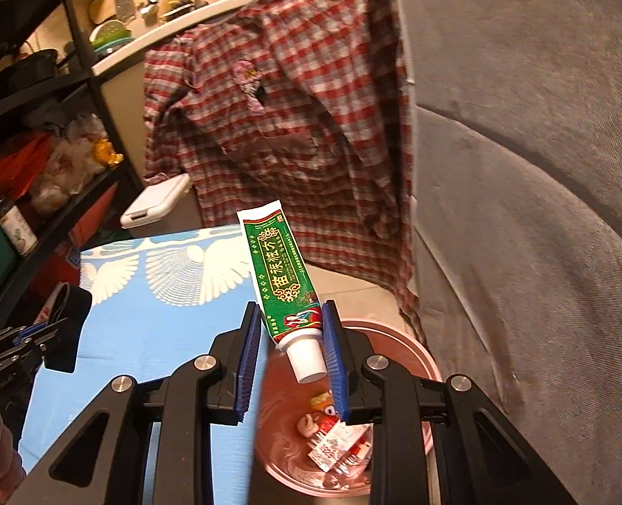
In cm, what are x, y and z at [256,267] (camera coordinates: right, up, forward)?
(-2.8, -0.8, 14.3)

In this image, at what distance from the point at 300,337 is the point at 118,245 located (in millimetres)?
608

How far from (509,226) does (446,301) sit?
0.18 meters

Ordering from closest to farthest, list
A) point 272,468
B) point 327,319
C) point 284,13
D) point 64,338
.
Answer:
1. point 327,319
2. point 64,338
3. point 272,468
4. point 284,13

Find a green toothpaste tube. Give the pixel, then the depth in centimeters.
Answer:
(284, 279), 13.8 centimeters

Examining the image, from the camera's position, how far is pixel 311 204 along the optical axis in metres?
0.75

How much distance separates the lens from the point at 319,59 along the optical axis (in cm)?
39.2

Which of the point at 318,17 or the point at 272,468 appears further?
the point at 318,17

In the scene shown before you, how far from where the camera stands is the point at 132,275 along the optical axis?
484 mm

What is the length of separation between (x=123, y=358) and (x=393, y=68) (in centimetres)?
61.9

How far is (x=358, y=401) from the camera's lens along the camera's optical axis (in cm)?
6.9

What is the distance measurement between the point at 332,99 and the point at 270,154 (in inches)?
11.93

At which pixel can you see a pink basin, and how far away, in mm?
(423, 363), 325 mm

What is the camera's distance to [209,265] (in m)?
0.47

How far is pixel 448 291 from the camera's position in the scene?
0.33 m

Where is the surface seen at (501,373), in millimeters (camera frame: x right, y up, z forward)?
(173, -109, 192)

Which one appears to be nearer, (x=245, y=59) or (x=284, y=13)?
(x=284, y=13)

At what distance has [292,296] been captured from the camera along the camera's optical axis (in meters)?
0.13

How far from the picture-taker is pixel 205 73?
0.59 m
